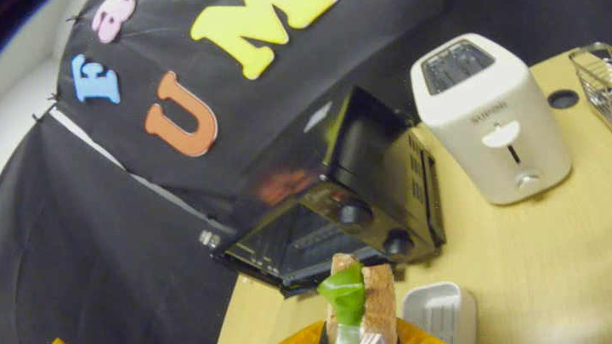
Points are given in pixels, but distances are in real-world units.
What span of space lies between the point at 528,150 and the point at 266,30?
61.9 centimetres

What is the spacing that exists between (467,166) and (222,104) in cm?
71.7

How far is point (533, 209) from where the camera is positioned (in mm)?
223

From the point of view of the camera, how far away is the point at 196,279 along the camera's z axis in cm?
95.2

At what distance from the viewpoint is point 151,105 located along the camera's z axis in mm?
855

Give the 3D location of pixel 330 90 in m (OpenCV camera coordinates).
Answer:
(0.052, -0.227, 0.637)

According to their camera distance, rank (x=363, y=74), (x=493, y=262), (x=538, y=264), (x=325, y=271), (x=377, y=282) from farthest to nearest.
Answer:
(x=363, y=74), (x=325, y=271), (x=493, y=262), (x=538, y=264), (x=377, y=282)

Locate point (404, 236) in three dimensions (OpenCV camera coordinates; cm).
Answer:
(10.4, 7.7, 26.8)

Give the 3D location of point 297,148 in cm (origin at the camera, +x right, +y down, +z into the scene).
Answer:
(-1.1, -3.6, 36.5)

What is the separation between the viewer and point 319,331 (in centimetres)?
11.0

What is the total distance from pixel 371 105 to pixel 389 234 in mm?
206

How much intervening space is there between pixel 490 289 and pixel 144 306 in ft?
4.463

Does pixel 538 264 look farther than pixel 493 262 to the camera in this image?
No

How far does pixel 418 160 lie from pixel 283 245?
1.022 ft

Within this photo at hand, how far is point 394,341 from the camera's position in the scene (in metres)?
0.087

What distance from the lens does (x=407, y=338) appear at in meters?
0.093

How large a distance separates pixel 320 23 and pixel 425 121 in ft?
1.470

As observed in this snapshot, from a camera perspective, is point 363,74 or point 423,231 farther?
point 363,74

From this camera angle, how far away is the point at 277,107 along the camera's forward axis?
72.5 cm

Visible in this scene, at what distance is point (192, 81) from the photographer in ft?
2.474

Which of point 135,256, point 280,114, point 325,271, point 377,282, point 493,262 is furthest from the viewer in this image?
point 135,256

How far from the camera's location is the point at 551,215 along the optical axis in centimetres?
19.9
